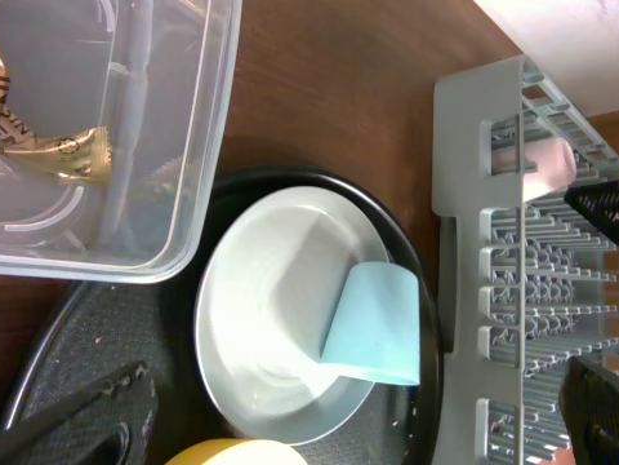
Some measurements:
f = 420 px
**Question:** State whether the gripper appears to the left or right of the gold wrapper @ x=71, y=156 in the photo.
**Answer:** right

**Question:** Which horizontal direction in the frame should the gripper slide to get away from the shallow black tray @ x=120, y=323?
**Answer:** right

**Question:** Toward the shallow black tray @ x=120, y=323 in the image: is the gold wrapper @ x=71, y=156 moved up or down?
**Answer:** down

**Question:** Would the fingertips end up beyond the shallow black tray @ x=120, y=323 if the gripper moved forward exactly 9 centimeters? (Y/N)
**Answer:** N

